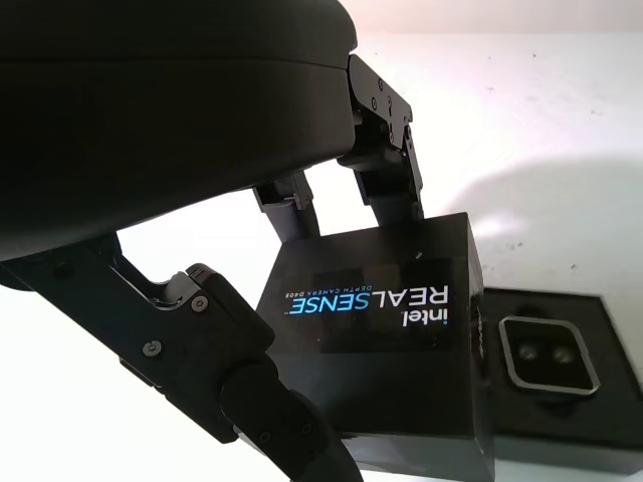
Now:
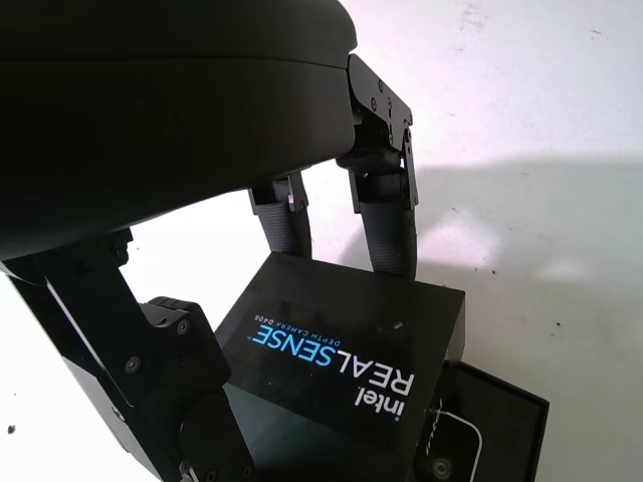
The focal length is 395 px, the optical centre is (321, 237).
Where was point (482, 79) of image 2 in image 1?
[451, 112]
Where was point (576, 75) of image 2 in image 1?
[511, 93]
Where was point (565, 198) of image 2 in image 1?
[549, 167]
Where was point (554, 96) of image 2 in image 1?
[504, 109]
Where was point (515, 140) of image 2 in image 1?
[495, 142]
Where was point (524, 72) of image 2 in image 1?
[477, 100]
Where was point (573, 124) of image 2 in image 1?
[526, 122]
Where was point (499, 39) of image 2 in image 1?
[448, 85]
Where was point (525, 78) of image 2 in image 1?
[479, 103]
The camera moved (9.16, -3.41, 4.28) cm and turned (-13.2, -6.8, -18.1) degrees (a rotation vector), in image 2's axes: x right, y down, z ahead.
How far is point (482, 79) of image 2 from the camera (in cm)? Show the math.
In image 1: (451, 112)
Lens distortion: small
With the camera's turn undone = (451, 112) rotated by (13.2, 6.8, 18.1) degrees = (575, 58)
Shift in x = 575 - 482 = 93 px
Pixels from centre = 575 - 321 = 254 px
Depth = (focal length · move right - pixels from centre · move ahead) / shift = (395 · 9.16 - 254 · 4.28) / 93 = (3618.2 - 1087.12) / 93 = 2531.08 / 93 = 27.2 cm
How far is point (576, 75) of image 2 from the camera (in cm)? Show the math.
In image 1: (511, 93)
Lens distortion: small
With the camera's turn undone = (511, 93) rotated by (13.2, 6.8, 18.1) degrees = (656, 54)
Shift in x = 656 - 576 = 80 px
Pixels from centre = 656 - 321 = 335 px
Depth = (focal length · move right - pixels from centre · move ahead) / shift = (395 · 9.16 - 335 · 4.28) / 80 = (3618.2 - 1433.8) / 80 = 2184.4 / 80 = 27.3 cm
